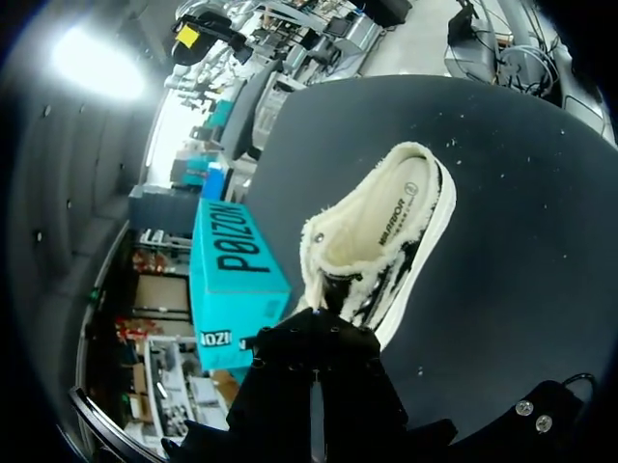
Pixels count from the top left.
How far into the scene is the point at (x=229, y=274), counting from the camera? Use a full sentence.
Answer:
From where the picture was taken, the point at (x=229, y=274) is about 32.2 cm away.
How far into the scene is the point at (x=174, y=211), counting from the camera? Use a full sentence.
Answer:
From where the picture was taken, the point at (x=174, y=211) is about 140.9 cm away.
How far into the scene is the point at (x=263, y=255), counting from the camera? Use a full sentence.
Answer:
From where the picture was taken, the point at (x=263, y=255) is about 42.4 cm away.
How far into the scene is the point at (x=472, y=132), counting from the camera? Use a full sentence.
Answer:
From where the picture was taken, the point at (x=472, y=132) is about 14.3 cm away.
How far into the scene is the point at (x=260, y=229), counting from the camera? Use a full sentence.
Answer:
From where the picture was taken, the point at (x=260, y=229) is about 51.6 cm away.
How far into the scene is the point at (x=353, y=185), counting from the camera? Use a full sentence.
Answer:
From where the picture was taken, the point at (x=353, y=185) is about 27.5 cm away.
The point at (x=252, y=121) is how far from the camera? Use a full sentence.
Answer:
The camera sees the point at (x=252, y=121) at a depth of 100.2 cm.
